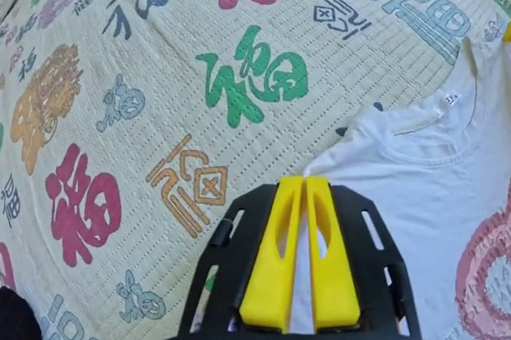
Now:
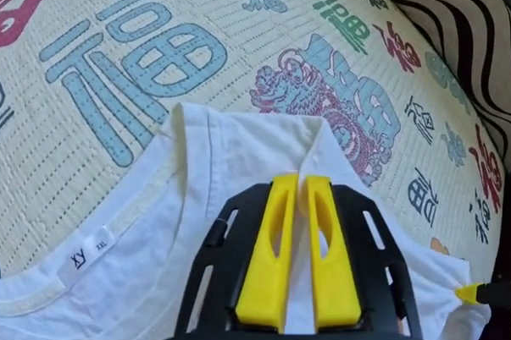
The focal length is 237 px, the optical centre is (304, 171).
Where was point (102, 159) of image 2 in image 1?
[440, 59]
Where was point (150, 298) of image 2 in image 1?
[474, 128]
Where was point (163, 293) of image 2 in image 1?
[479, 127]
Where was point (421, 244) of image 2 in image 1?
out of view
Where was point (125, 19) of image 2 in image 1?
out of view
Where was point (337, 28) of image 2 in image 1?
[502, 9]
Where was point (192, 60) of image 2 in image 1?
[456, 20]
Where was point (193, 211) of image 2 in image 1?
[484, 91]
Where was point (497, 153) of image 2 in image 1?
out of view
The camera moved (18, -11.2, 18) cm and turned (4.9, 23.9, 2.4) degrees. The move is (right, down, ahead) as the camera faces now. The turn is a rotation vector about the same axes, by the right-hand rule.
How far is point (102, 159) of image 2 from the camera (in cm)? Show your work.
Same point in image 1: (440, 59)
Lens distortion: too large to triangulate
Depth ≈ 12.5 cm
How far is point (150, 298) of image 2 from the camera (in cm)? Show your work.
Same point in image 1: (474, 128)
Lens distortion: too large to triangulate
Depth ≈ 11.7 cm
